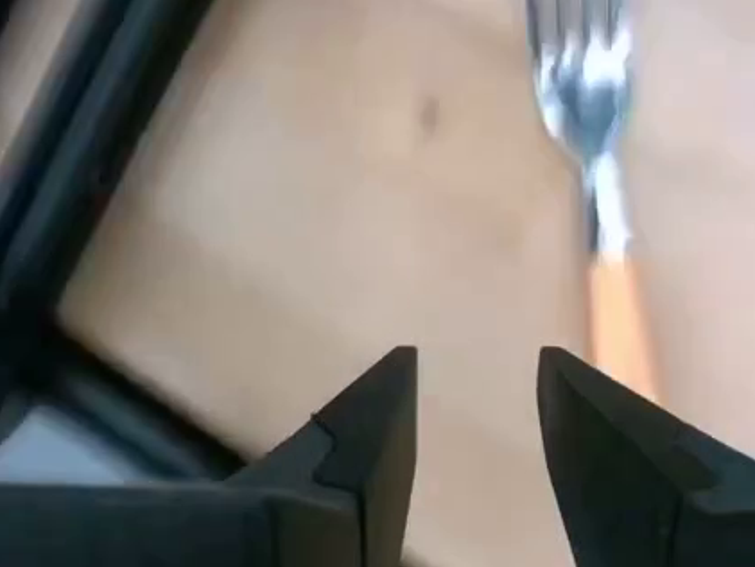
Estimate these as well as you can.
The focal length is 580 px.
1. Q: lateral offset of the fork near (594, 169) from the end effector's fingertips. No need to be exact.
right: 4cm
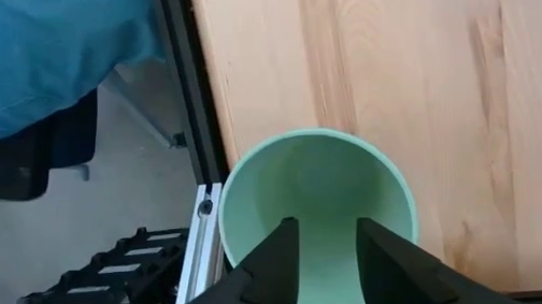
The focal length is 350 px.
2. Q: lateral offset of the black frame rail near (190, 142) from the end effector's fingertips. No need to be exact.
left: 9cm
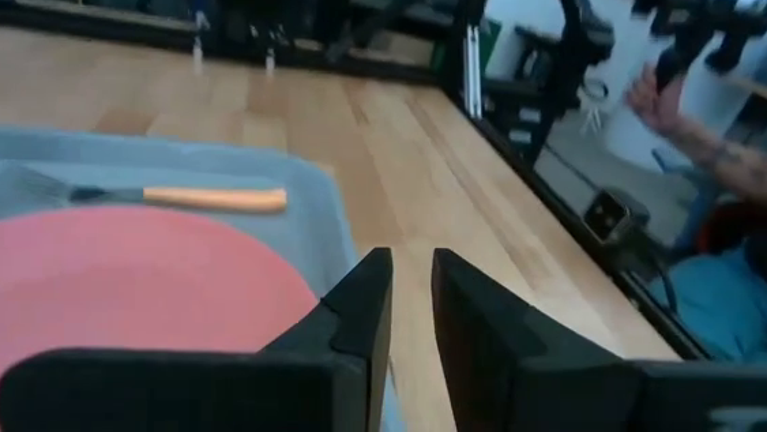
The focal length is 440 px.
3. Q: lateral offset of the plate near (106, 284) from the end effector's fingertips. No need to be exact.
left: 17cm
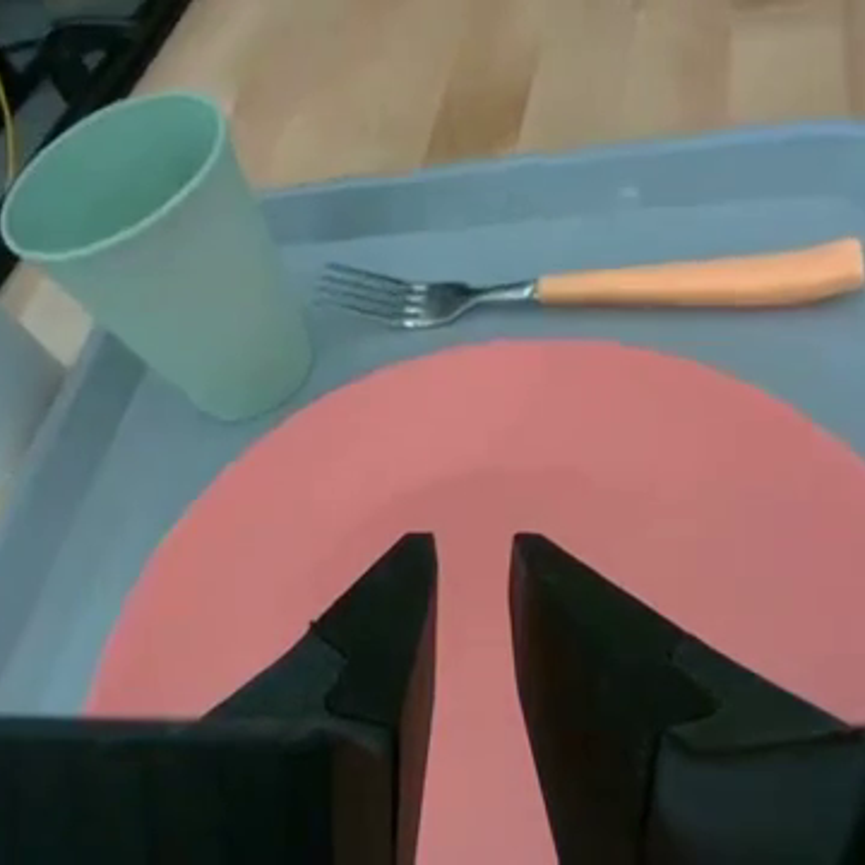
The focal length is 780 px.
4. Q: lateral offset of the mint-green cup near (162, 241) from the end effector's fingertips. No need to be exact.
left: 8cm
